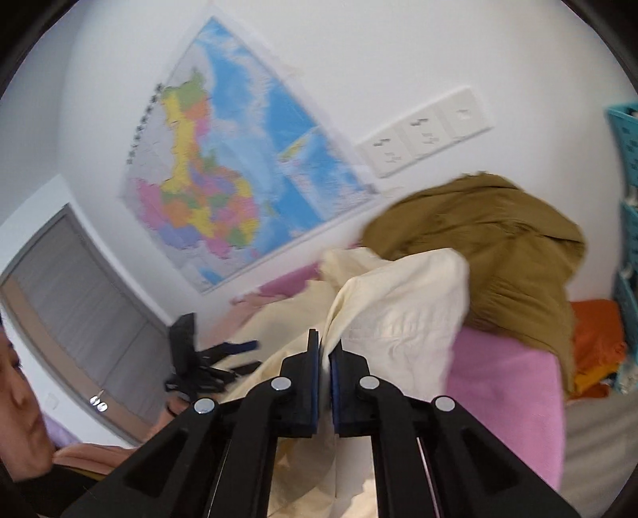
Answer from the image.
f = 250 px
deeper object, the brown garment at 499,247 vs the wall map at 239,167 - the wall map
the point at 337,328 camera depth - 10.9 cm
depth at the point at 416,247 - 38.5 cm
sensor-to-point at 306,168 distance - 48.9 cm
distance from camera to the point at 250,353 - 51.2 cm
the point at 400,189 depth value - 44.0 cm
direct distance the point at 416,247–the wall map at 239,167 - 44.0 cm
